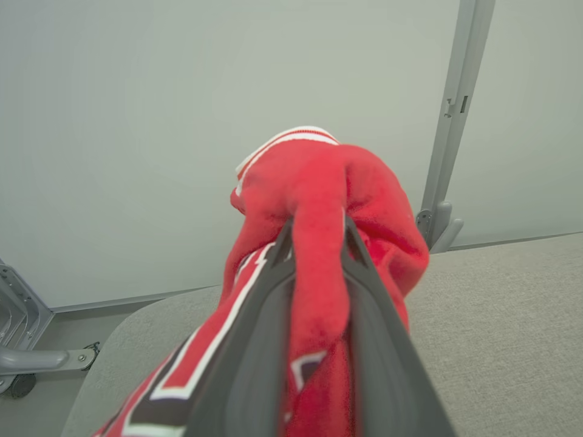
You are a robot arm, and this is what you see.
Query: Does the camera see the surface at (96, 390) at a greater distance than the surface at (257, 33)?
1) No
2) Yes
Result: 1)
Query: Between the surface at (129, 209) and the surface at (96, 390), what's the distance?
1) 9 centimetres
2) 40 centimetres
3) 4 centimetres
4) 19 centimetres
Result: 2)
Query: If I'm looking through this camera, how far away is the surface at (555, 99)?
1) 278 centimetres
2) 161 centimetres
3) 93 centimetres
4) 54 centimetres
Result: 4)
